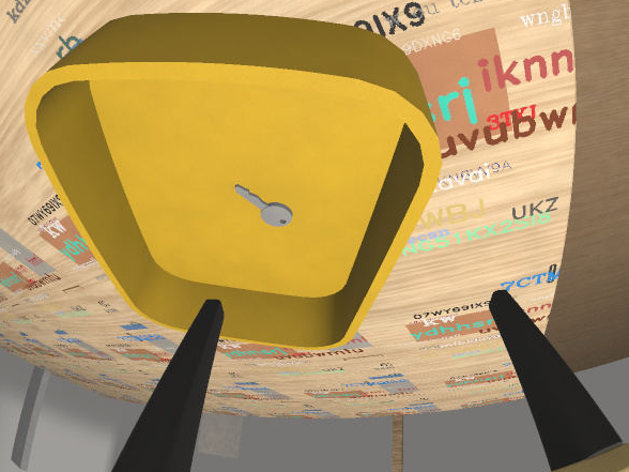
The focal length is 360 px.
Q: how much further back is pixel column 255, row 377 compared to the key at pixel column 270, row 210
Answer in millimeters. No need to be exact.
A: Approx. 351 millimetres.
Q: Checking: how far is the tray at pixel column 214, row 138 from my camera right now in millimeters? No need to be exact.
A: Approx. 172 millimetres.
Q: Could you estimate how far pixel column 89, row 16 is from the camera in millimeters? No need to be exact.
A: Approx. 118 millimetres.
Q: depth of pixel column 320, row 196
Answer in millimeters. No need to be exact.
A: Approx. 201 millimetres.
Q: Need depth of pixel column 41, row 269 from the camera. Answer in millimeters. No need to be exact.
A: Approx. 327 millimetres.
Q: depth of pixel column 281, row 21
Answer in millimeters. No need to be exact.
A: Approx. 119 millimetres.
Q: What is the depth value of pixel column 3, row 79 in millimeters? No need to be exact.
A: Approx. 139 millimetres.
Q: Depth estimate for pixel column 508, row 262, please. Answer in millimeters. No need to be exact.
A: Approx. 244 millimetres.
